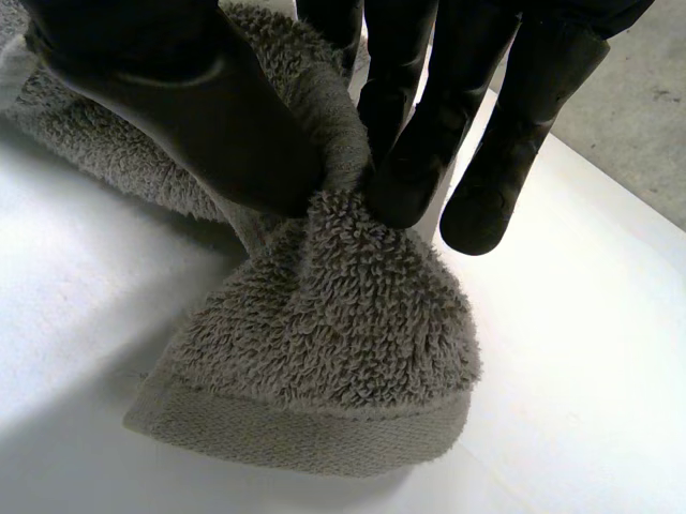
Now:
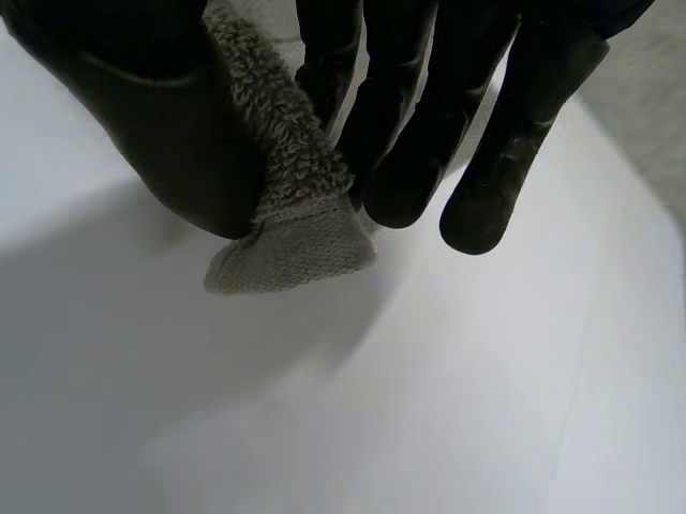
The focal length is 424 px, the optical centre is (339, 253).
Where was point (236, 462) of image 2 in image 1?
out of view
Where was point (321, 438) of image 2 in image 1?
out of view
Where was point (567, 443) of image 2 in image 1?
out of view
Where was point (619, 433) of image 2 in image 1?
out of view
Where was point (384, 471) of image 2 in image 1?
out of view
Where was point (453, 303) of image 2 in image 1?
[539, 464]
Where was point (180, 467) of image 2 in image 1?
out of view
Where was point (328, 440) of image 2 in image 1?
out of view
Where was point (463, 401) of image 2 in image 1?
out of view
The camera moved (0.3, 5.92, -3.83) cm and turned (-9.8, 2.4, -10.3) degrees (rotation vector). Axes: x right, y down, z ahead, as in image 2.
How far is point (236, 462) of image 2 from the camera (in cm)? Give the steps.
Match in image 1: out of view, so can't triangulate
Depth by eye ≈ 19.6 cm
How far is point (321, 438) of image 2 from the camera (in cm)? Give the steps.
Match in image 1: out of view, so can't triangulate
Depth by eye ≈ 21.9 cm
